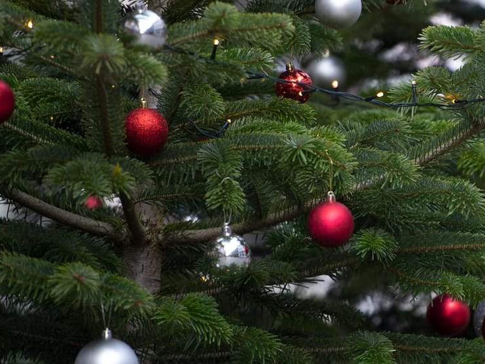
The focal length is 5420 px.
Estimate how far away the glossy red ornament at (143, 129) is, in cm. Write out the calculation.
Edges: (146, 107), (146, 157)
Actual span: about 5.2 cm
Span in pixels = 157 - 107 = 50 px
Distance = focal length * actual span / span in pixels = 5420 * 5.2 / 50 = 563.7 cm
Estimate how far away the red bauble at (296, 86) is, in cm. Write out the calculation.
Edges: (278, 77), (311, 92)
Actual span: about 3.9 cm
Span in pixels = sqrt((311 - 278)^2 + (92 - 77)^2) = 36 px
Distance = focal length * actual span / span in pixels = 5420 * 3.9 / 36 = 587.2 cm
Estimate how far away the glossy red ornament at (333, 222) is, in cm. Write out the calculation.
Edges: (346, 206), (314, 240)
Actual span: about 4.8 cm
Span in pixels = sqrt((346 - 314)^2 + (240 - 206)^2) = 47 px
Distance = focal length * actual span / span in pixels = 5420 * 4.8 / 47 = 553.5 cm
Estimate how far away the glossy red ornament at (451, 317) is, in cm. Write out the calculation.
Edges: (426, 315), (471, 315)
Actual span: about 4.9 cm
Span in pixels = 471 - 426 = 45 px
Distance = focal length * actual span / span in pixels = 5420 * 4.9 / 45 = 590.2 cm
